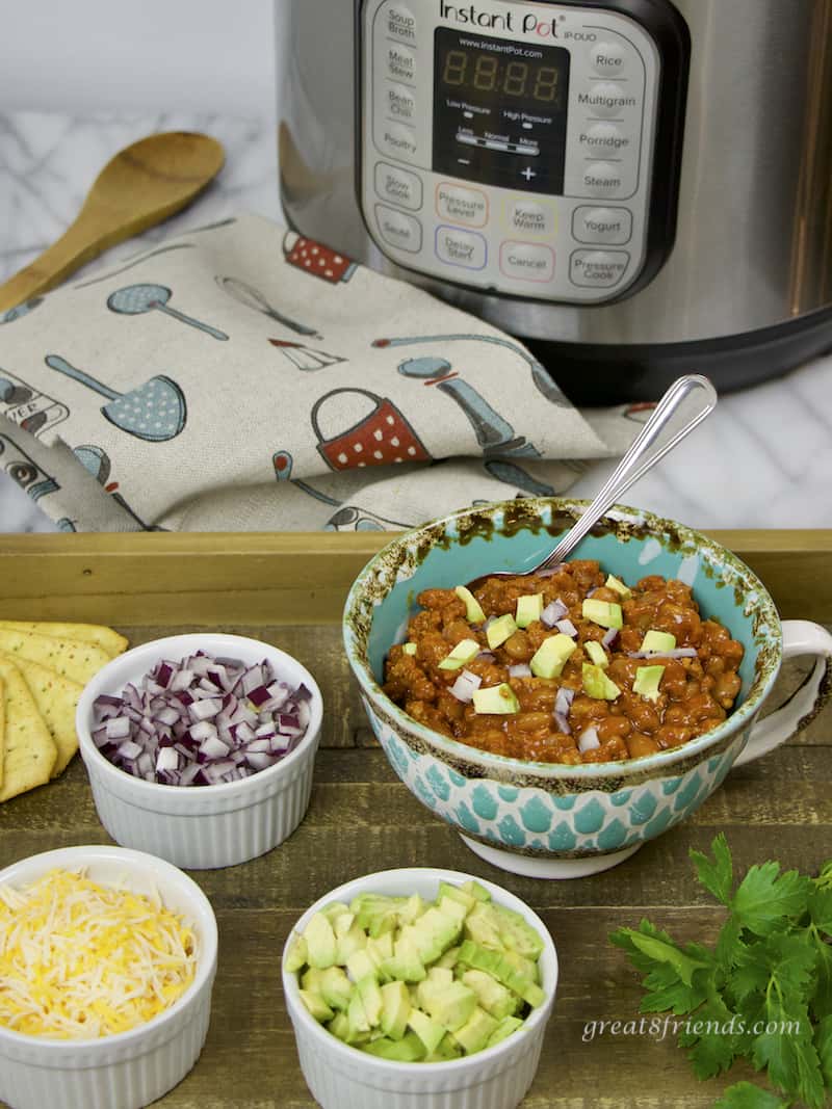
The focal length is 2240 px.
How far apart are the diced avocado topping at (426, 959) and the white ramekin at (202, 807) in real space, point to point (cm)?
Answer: Straight line: 11.9 centimeters.
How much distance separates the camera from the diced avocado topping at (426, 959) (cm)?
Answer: 72.9 centimeters, roughly.
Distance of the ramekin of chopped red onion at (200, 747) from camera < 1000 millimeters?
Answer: yes
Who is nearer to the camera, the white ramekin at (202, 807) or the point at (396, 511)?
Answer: The white ramekin at (202, 807), it seems.
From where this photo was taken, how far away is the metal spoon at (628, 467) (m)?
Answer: About 0.874 meters.
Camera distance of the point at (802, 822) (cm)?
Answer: Roughly 84.3 centimeters from the viewpoint.
